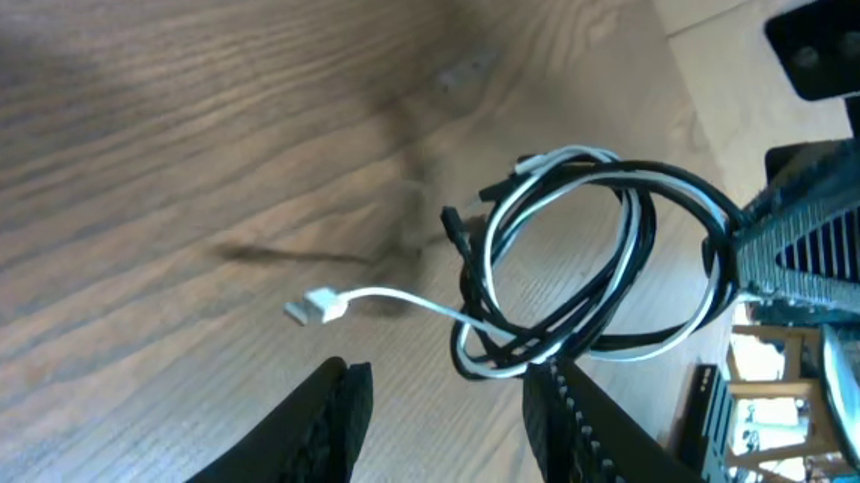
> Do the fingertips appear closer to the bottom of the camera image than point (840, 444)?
No.
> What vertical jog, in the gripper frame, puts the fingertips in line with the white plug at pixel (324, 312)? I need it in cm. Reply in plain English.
Shift 7.6 centimeters down.
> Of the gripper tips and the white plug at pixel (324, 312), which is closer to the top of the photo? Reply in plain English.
The white plug at pixel (324, 312) is closer to the top edge than the gripper tips.
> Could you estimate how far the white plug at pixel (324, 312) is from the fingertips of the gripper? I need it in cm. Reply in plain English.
Close to 15.6 centimeters.
